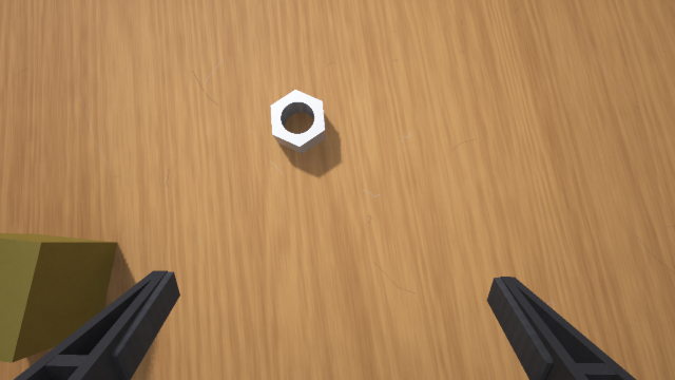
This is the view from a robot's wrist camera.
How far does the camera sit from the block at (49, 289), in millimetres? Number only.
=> 126
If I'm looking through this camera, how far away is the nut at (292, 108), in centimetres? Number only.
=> 16.6
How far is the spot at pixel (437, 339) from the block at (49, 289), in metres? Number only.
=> 0.167
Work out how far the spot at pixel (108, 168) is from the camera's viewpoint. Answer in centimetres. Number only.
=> 16.9
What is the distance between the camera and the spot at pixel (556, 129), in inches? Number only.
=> 6.8
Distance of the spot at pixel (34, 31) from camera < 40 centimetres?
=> yes
